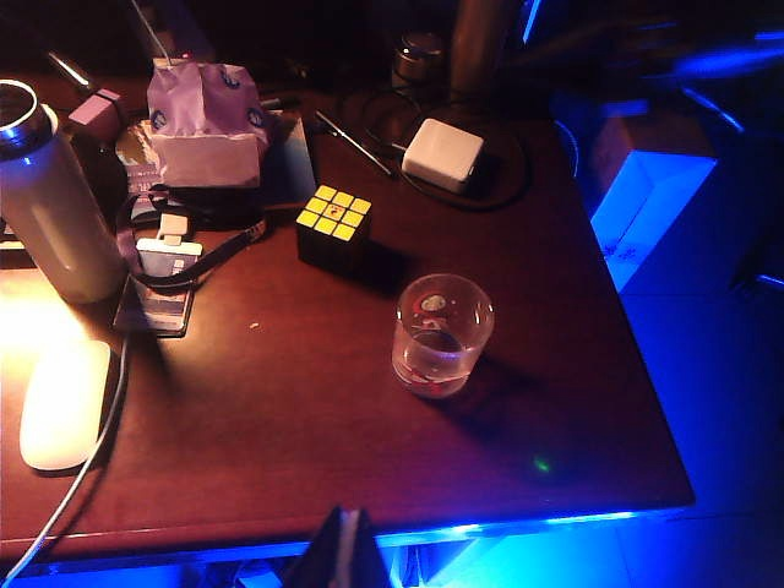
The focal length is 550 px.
What distance is the white mouse located at x=64, y=401 from the robot's fingertips? (Unit: centimetres) Return JSON.
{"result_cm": 44.9}
